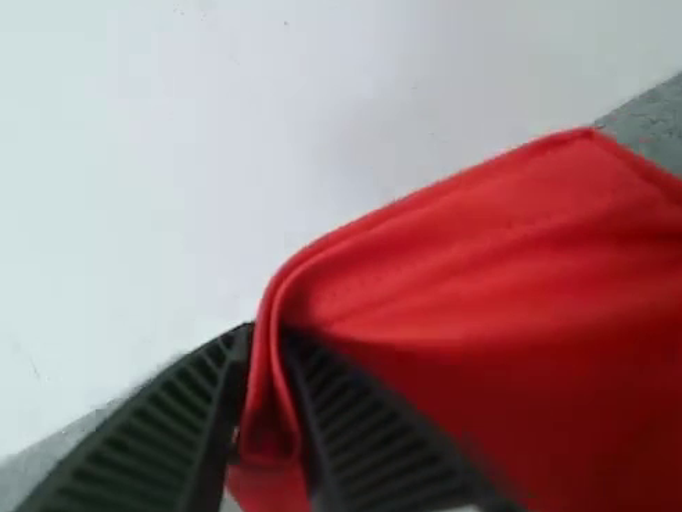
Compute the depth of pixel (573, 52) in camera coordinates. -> 28.5 cm.
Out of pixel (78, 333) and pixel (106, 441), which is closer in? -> Pixel (106, 441).
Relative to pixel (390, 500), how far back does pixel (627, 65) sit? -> 20.8 cm.
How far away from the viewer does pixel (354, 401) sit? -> 10.8 cm.
